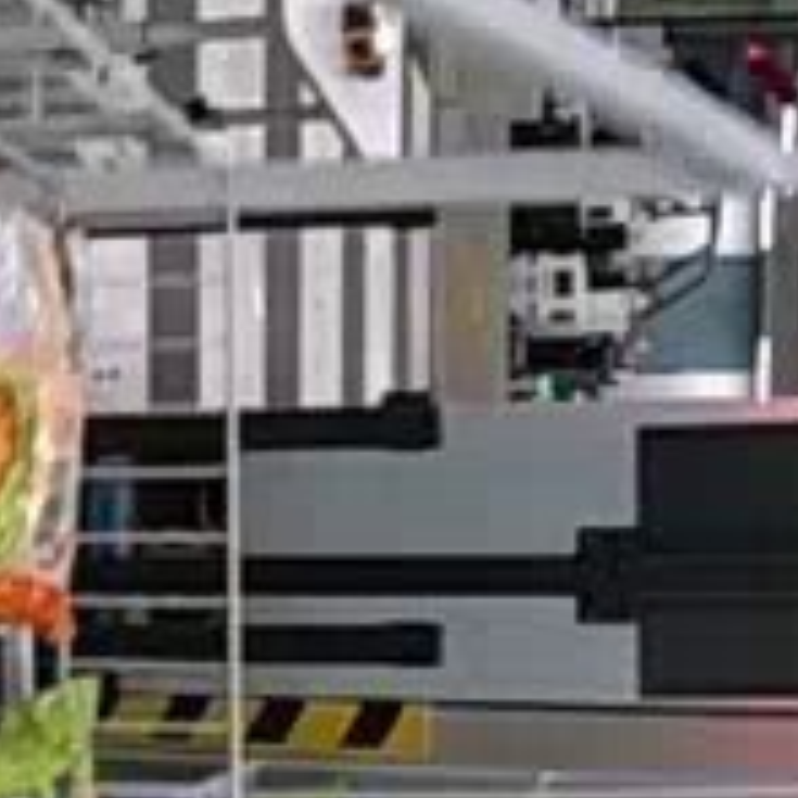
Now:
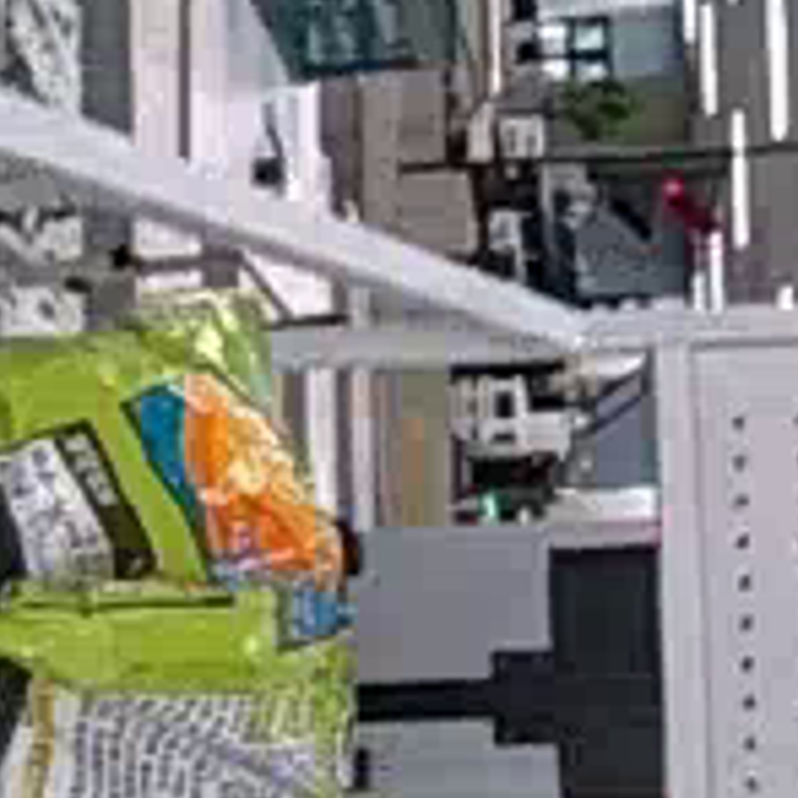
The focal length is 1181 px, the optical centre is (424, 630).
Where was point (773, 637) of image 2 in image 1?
out of view
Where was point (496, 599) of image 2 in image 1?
[586, 475]
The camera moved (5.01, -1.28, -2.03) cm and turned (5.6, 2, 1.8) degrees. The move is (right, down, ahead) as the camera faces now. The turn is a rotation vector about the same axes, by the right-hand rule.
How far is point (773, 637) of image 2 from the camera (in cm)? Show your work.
In image 1: out of view, so can't triangulate
Estimated depth: about 46.8 cm
